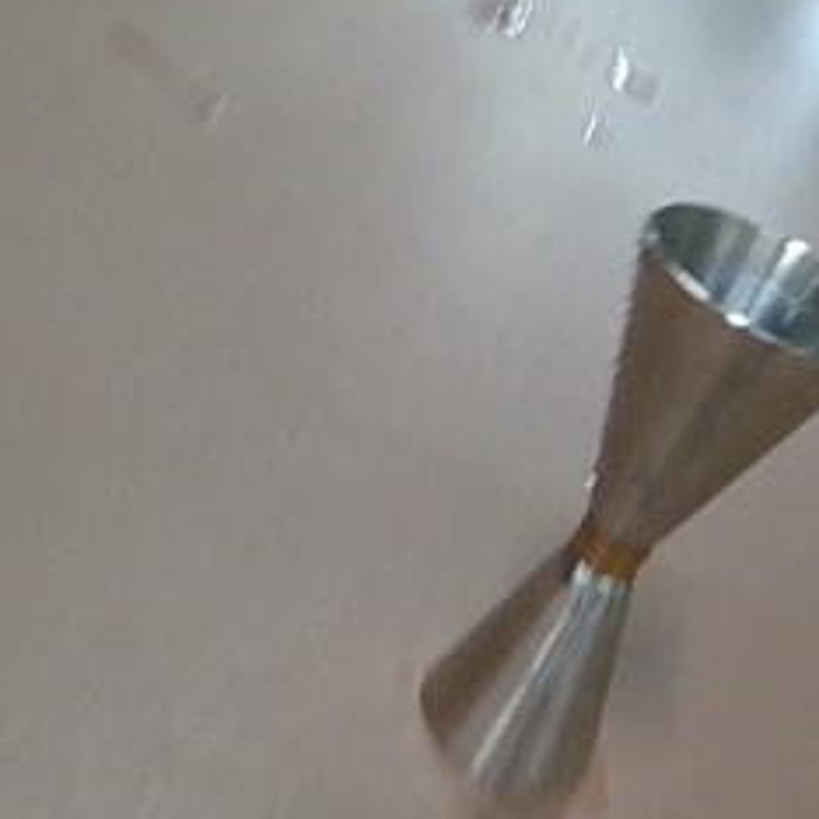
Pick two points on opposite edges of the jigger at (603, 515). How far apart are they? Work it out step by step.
True size ≈ 12.7 cm
Edge pixels: (439, 747), (798, 242)
Size in the image = √((798 - 439)² + (747 - 242)²) = 620 px
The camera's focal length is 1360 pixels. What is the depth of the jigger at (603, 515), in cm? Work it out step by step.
Distance = focal length × true size / size in the image = 1360 × 12.7 / 620 = 27.9 cm
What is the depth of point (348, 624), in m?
0.307
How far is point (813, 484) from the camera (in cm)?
45.9
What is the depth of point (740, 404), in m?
0.232
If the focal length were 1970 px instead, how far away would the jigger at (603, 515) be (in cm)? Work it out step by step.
Distance = focal length × true size / size in the image = 1970 × 12.7 / 620 = 40.4 cm
